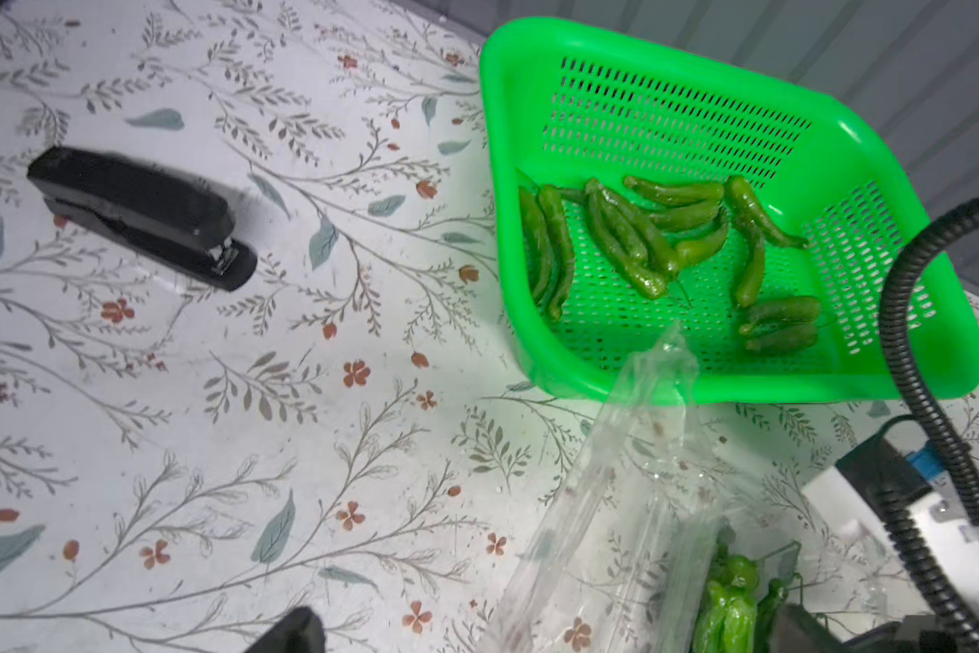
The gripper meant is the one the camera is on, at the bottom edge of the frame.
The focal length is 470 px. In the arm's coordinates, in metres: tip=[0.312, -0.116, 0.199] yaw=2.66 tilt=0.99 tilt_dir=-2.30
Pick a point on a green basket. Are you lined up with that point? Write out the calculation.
Green basket: pixel (601, 104)
Spot straight below the gripper: (426, 624)
Gap right in the picture: about 0.090 m
Gap up in the picture: about 0.339 m
Picture right, in the arm's axes = (cos(yaw), sin(yaw)) = (cos(2.66), sin(2.66)) = (-0.886, 0.463)
Picture up, in the arm's axes = (-sin(yaw), cos(yaw)) = (-0.463, -0.886)
Move = gap right * picture right + gap up * picture up = 0.090 * (-0.886, 0.463) + 0.339 * (-0.463, -0.886) = (-0.237, -0.259) m
Target = tip + move = (0.312, -0.116) + (-0.237, -0.259) = (0.075, -0.375) m
Length of the move = sqrt((-0.237)^2 + (-0.259)^2) = 0.351 m
Lined up (within 0.02 m)? 0.351 >= 0.02, so no
